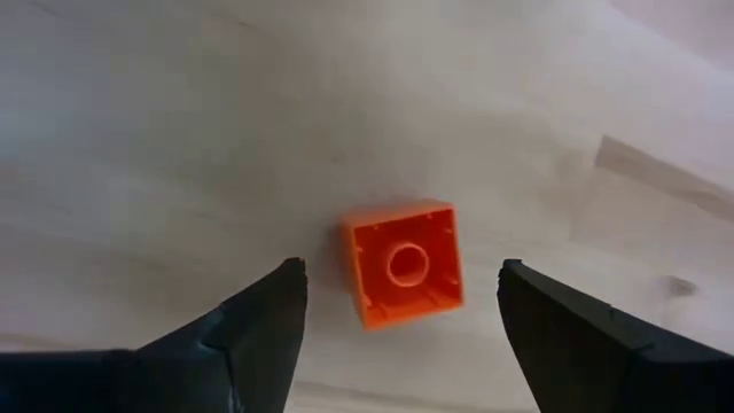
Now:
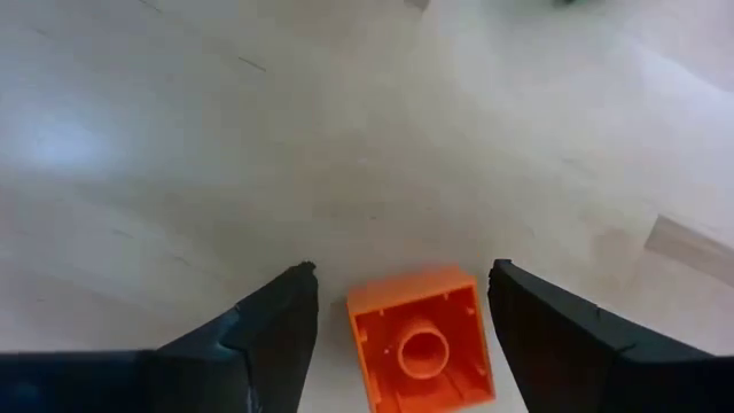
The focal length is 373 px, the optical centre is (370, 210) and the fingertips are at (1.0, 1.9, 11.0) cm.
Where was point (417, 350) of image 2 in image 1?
[403, 264]
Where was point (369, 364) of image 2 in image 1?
[363, 272]
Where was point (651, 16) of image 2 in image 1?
out of view
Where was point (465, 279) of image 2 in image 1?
[443, 204]
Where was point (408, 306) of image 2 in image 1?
[397, 223]
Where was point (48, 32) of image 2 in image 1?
out of view
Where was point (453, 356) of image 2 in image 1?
[432, 268]
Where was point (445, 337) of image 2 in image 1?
[426, 252]
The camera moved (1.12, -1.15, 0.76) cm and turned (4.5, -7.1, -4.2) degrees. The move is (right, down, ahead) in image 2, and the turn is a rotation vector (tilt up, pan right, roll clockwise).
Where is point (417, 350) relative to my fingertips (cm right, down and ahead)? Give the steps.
Same point in image 1: (403, 264)
Lens distortion: small
Corrected for the turn = (403, 264) rotated by (-4.5, 7.1, 4.2) degrees = (446, 300)
Parallax in y = 300 − 350 = -50 px
Pixels from centre = 300 − 210 = 90 px
Depth = (focal length × move down − pixels from centre × move ahead) / parallax = (373 × (-1.15) − 90 × 0.76) / (-50) = (-428.95 − 68.4) / (-50) = -497.35 / (-50) = 9.9 cm
Right of the camera = (x − centre x) × depth / focal length = (417 − 370) × 9.9 / 373 = 1.2 cm
Down from the camera = (y − centre y) × depth / focal length = (350 − 210) × 9.9 / 373 = 3.7 cm
Offset = (right, down, depth) − fingertips = (1.2, 3.7, 9.9) − (1.0, 1.9, 11.0) = (0.2, 1.8, -1.1) cm
Would the fingertips close on that exact spot? maybe
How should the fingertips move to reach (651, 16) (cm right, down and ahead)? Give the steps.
Same point in image 1: out of view, so can't triangulate
Estimated depth ≈ 11.2 cm
Right of the camera ≈ 8.6 cm
Down from the camera ≈ -5.9 cm
Offset = (right, down, depth) − fingertips = (8.6, -5.9, 11.2) − (1.0, 1.9, 11.0) = (7.6, -7.8, 0.2) cm
Would the fingertips close on that exact spot? no
